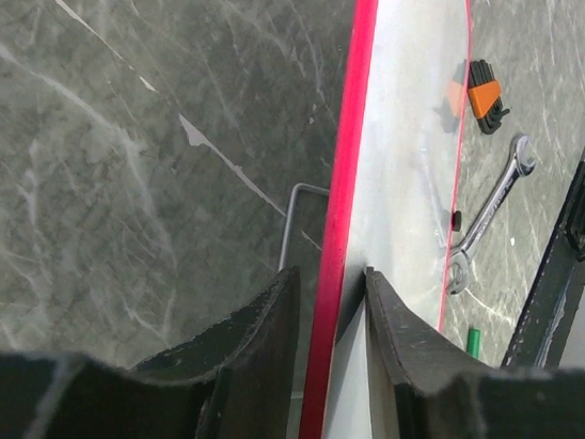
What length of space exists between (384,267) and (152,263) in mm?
158

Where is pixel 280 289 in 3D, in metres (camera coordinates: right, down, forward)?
(-0.003, 0.018, 0.118)

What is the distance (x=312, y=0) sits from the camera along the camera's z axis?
34.2 cm

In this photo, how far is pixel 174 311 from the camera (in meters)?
0.290

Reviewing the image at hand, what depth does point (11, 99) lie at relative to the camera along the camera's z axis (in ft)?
0.798

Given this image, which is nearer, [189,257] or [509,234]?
[189,257]

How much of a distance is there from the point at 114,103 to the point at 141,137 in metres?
0.022

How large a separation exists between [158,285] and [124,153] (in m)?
0.079

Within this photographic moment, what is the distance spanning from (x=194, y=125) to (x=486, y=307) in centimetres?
36.0

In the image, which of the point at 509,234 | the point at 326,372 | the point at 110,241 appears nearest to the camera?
the point at 326,372

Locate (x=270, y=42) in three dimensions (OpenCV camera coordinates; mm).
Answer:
(-14, -122, 324)

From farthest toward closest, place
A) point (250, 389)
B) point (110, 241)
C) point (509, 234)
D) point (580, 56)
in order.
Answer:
point (580, 56), point (509, 234), point (110, 241), point (250, 389)

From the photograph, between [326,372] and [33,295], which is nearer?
[326,372]

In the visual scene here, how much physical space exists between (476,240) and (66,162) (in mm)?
374

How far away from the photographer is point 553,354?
0.559m

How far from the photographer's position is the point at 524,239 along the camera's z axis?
1.711 ft

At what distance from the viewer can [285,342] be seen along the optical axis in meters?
0.116

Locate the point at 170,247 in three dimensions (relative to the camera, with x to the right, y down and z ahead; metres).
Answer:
(-0.072, 0.017, 0.287)

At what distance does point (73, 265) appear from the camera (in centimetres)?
25.9

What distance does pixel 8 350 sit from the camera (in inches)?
9.61

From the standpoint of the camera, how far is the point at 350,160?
13.4cm

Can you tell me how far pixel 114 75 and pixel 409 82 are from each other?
6.58 inches

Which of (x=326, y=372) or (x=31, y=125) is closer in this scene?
(x=326, y=372)
